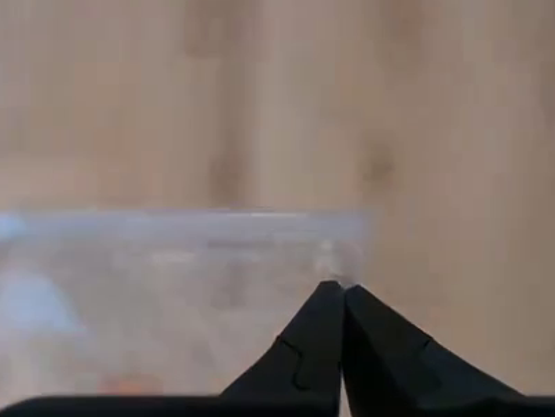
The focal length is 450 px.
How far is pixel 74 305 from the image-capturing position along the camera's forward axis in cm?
18.6

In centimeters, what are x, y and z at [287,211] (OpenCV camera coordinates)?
(0.4, 0.1, 18.0)

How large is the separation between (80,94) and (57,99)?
0.42 inches

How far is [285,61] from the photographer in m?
0.188

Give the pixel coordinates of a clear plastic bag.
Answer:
(159,306)

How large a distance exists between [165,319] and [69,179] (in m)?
0.071

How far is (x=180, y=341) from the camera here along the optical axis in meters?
0.179

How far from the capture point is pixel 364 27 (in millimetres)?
185

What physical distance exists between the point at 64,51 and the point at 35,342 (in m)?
0.124

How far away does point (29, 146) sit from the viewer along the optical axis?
0.197 metres

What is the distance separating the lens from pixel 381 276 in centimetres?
17.2

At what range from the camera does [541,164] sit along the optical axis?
0.170 metres

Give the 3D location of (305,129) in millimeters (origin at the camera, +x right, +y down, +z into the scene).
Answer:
(11, -32, 183)

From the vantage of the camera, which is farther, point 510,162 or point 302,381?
point 510,162

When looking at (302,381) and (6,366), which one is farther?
(6,366)

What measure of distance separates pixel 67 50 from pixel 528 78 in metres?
0.192

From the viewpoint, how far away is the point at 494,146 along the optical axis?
0.568 feet

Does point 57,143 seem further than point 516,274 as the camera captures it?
Yes
